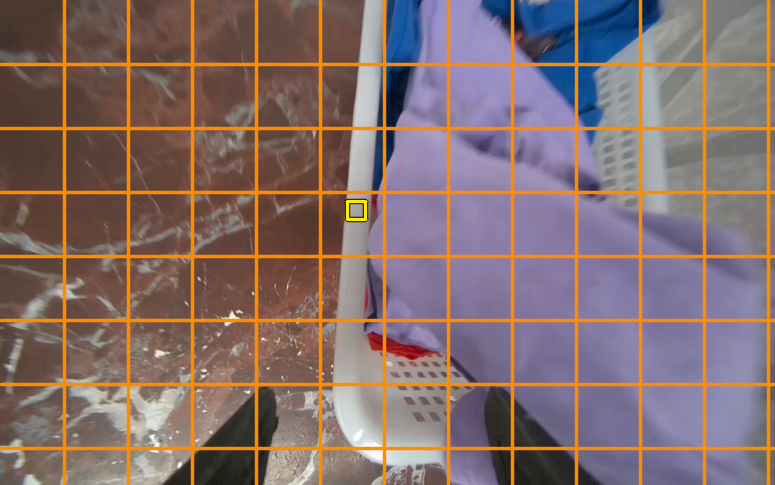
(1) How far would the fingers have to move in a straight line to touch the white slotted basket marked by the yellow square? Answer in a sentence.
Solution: Measured at the fingertips, my distance to the white slotted basket marked by the yellow square is 8.5 cm.
